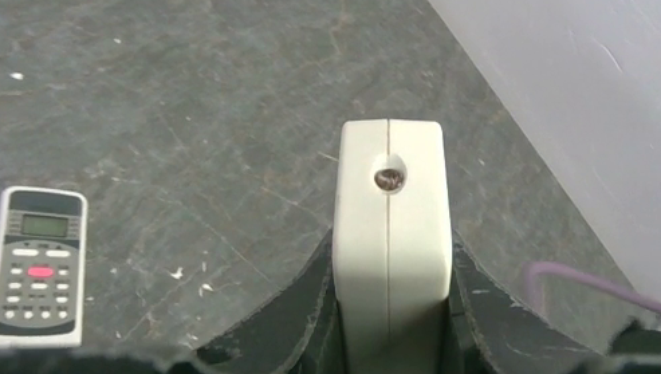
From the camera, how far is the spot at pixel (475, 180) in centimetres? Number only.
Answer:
74
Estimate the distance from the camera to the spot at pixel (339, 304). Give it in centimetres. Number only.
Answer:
11
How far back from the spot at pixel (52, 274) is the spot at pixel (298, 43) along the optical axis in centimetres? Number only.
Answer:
29
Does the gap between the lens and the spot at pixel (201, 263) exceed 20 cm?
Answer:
Yes.
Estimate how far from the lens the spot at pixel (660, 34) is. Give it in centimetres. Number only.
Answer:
73
